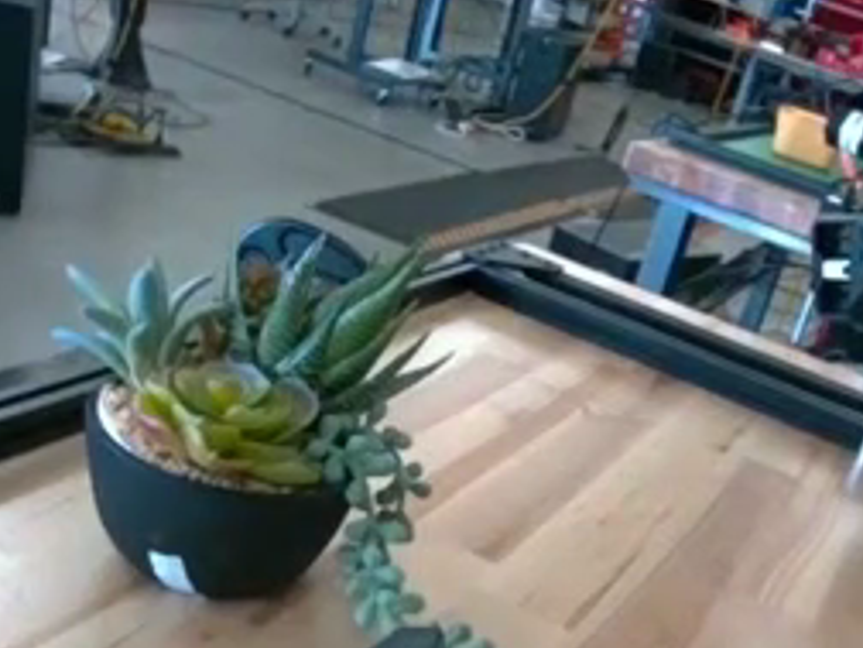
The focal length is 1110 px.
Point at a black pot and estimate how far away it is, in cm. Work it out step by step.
Pixel: (220, 540)
Opposite edges: (94, 479), (308, 561)
Apparent size = sqrt((308 - 94)**2 + (561 - 479)**2) = 229 px
Actual size ~ 7.8 cm
Depth = focal length * actual size / apparent size = 1110 * 7.8 / 229 = 37.8 cm
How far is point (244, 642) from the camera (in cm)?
39.3
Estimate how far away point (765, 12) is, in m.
4.512
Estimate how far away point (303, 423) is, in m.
0.394
